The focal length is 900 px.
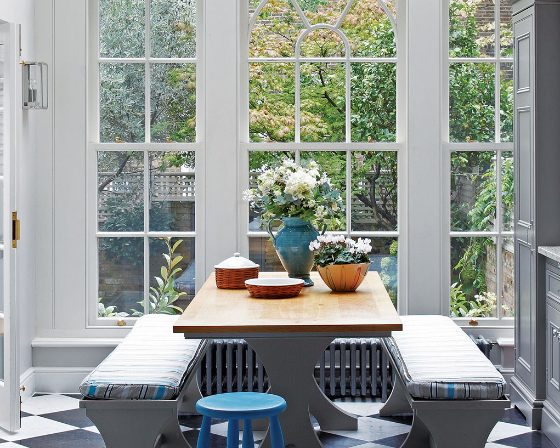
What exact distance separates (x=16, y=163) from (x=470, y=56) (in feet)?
9.00

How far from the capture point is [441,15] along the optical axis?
5.33m

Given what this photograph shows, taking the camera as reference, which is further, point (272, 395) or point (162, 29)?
point (162, 29)

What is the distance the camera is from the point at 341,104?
18.0 ft

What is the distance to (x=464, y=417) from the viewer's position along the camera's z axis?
3.61m

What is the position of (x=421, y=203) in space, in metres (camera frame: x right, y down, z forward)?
(0.85, -0.13, 5.39)

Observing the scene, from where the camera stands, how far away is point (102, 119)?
551cm

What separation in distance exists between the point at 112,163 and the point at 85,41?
75 cm

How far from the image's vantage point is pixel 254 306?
12.9 ft

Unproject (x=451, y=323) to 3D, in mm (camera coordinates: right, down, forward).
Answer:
(871, 502, 4622)

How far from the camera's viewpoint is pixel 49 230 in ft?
17.9

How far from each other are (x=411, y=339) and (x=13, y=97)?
2.40m

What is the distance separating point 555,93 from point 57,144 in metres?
2.88

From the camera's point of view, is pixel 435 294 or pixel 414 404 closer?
pixel 414 404

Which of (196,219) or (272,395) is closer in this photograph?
(272,395)

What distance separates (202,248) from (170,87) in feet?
3.27

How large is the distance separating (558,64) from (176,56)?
2.25 m

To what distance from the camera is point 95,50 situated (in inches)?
215

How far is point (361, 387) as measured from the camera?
5268mm

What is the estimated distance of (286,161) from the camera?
433 centimetres

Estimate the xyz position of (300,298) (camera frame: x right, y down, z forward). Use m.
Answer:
(0.09, 0.33, 4.15)
